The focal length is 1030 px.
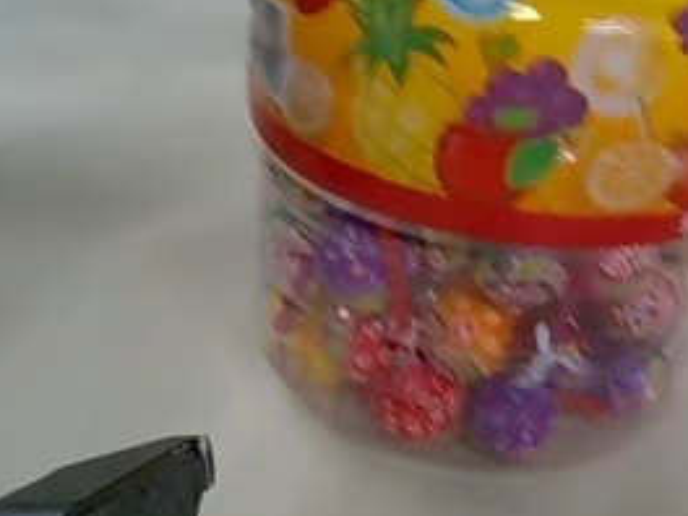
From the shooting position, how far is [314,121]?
24.8 centimetres

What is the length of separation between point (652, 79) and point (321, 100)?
0.245ft

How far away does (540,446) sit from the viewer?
0.897ft

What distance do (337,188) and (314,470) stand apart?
0.261ft

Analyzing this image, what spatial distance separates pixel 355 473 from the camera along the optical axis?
279 millimetres

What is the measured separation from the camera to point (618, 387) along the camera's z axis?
271 mm

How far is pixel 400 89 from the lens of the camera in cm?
23.1

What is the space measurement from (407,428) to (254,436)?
0.149ft

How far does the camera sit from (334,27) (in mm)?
234

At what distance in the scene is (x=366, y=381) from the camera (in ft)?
0.90

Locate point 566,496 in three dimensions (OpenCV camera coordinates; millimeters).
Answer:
(60, 65, 270)

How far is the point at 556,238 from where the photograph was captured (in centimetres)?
24.0

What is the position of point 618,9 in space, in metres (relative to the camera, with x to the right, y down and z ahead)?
(0.057, -0.051, 0.213)

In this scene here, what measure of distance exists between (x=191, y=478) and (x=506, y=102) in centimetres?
14.7

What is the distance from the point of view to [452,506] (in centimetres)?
26.7

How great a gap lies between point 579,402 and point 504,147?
3.14 inches

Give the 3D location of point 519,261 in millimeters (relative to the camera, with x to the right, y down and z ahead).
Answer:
(42, 1, 244)
